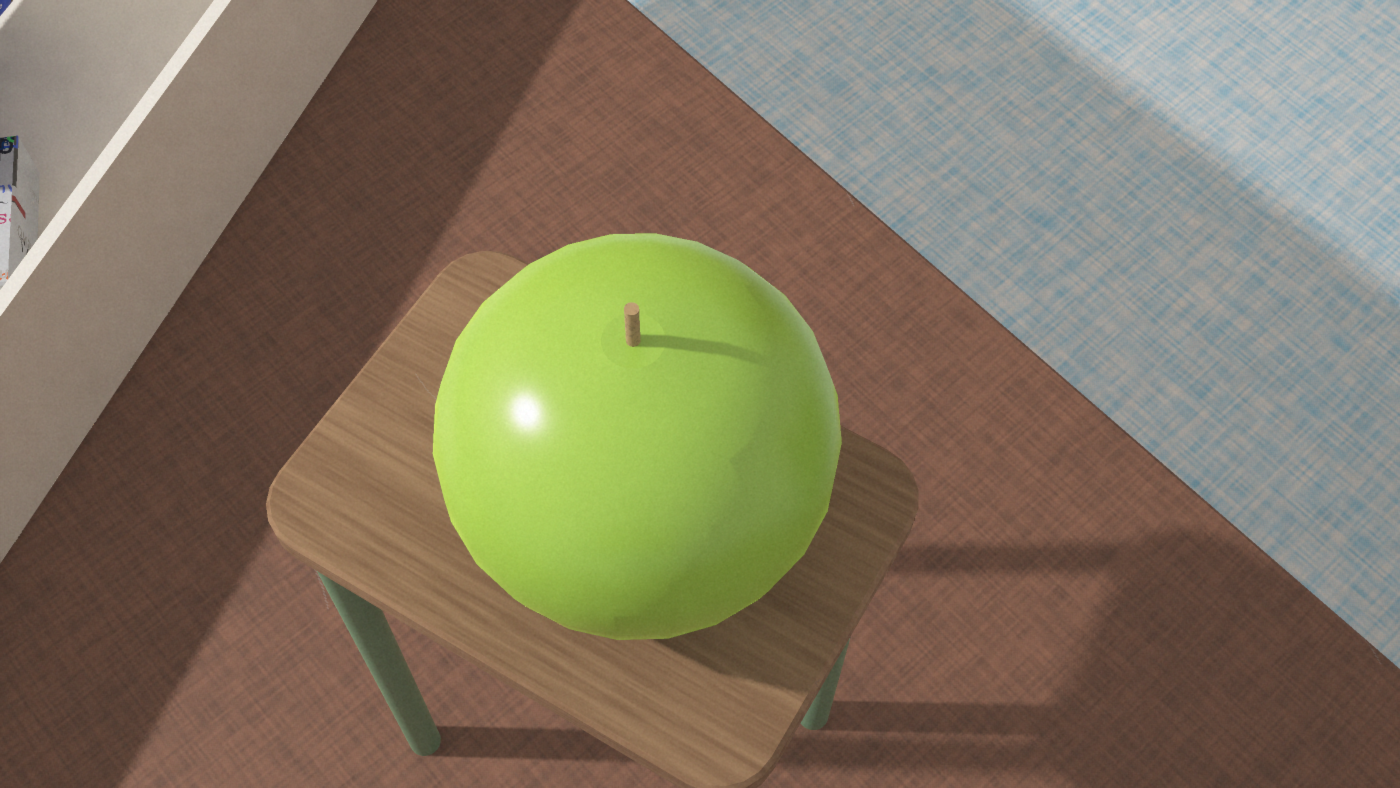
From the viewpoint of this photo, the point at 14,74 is 59 centimeters away.
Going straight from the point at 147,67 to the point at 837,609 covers 40 centimeters.
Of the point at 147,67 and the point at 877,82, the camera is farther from the point at 877,82.
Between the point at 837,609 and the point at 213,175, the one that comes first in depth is the point at 837,609.
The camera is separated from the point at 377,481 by 33 centimeters.
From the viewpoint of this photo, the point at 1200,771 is 47 centimeters away.
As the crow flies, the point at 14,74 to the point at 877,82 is 116 centimeters.
